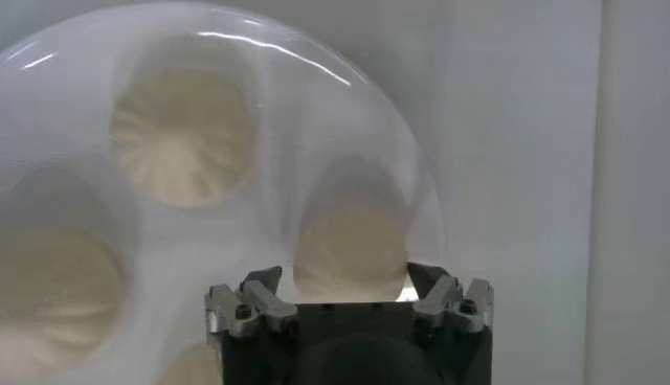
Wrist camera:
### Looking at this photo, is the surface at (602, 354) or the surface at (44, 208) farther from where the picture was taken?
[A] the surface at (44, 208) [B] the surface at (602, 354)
B

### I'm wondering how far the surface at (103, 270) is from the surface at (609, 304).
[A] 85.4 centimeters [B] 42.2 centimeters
B

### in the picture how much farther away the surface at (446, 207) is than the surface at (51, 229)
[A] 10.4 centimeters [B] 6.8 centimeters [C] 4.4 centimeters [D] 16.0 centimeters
B

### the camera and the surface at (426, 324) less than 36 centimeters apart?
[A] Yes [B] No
A

